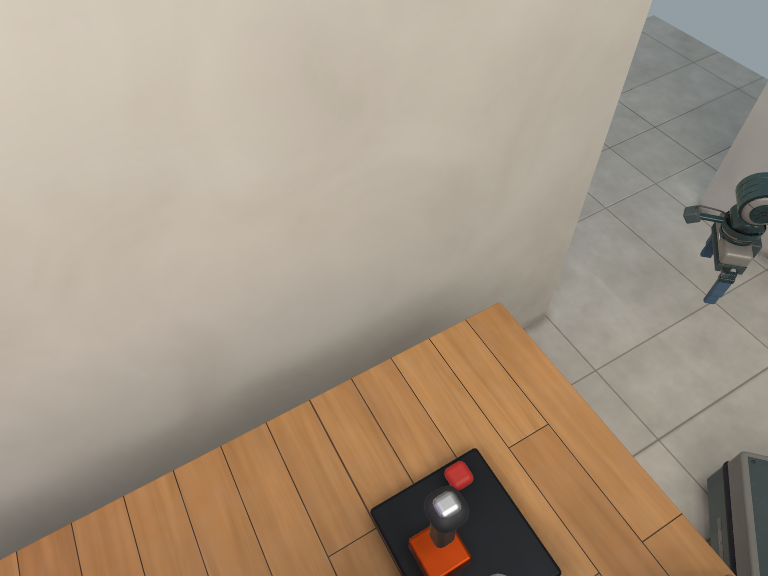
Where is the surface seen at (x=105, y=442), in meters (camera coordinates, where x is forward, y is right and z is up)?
(1.331, -0.663, -0.368)

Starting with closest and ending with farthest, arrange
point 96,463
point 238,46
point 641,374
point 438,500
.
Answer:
point 438,500
point 238,46
point 96,463
point 641,374

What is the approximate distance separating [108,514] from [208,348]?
382 millimetres

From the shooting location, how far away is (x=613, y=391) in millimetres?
1976

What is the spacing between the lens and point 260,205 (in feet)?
3.465

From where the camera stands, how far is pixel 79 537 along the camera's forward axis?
104.8 centimetres

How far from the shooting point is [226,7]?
0.774m

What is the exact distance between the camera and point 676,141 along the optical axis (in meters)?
2.756

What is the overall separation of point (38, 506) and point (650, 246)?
7.617 ft

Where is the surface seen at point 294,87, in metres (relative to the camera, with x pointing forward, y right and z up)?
(0.916, -0.147, 0.328)

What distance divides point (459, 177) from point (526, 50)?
0.303m

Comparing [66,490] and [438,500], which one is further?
[66,490]

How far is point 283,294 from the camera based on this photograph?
4.188 ft

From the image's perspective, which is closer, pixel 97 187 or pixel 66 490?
pixel 97 187

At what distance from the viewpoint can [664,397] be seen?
1.954 meters

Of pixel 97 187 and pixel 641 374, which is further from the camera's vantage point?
pixel 641 374

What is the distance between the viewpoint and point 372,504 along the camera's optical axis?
106.1 cm

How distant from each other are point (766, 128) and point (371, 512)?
2.044 meters

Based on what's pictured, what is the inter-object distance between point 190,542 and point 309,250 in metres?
0.613

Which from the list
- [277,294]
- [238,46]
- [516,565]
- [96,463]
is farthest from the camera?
[96,463]

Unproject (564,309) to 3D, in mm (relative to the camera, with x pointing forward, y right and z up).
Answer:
(2192, 707, -84)

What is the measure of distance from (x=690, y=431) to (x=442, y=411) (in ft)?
3.848

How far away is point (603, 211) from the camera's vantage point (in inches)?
98.27
